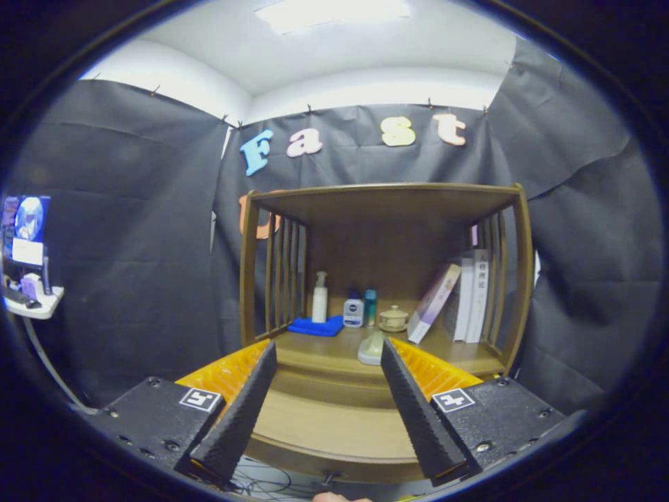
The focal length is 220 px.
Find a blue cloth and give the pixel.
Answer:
[316,325]

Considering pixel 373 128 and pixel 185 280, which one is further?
pixel 373 128

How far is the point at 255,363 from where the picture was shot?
10.7cm

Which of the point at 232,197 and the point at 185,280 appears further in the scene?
the point at 232,197

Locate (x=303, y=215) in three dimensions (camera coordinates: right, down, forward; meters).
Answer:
(-0.085, -0.113, 0.605)

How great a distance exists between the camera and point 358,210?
0.545 meters

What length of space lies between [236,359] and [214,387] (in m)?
0.032

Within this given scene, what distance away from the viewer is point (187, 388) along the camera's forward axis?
6.1cm

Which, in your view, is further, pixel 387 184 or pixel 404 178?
pixel 404 178

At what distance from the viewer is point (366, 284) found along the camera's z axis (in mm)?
708

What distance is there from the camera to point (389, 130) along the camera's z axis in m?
1.159

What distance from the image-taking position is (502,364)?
276 mm

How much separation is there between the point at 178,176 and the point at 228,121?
0.784m

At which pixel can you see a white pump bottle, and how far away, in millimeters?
(319, 298), 692 millimeters

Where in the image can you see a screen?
(24, 240)

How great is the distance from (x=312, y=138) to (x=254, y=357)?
1.472m

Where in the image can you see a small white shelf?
(36, 307)

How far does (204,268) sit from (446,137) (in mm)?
1662

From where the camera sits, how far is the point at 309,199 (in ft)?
1.511

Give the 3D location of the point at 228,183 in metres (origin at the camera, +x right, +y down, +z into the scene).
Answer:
(-0.673, -0.497, 1.249)

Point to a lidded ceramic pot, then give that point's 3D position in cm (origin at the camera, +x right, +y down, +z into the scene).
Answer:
[394,318], at (16.9, 21.8, 59.4)

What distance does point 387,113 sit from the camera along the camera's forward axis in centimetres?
117.9

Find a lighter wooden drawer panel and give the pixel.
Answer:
[327,429]
